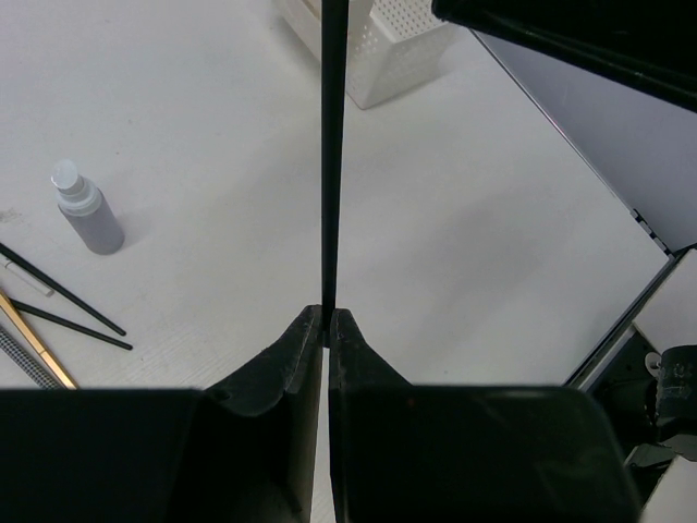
The distance from the camera to the surface at (x=390, y=183) is 480 millimetres.
The scene depth at the surface at (x=156, y=269) is 377 millimetres.
In this image, the depth of the surface at (x=101, y=232) is roughly 336 millimetres.
The camera's distance to the surface at (x=62, y=190) comes out to 282 millimetres.
The distance from the camera to the surface at (x=540, y=231) is 518 millimetres.
The surface at (x=147, y=227) lies at roughly 388 millimetres from the camera.
The distance from the camera to the surface at (x=403, y=86) is 514 millimetres.
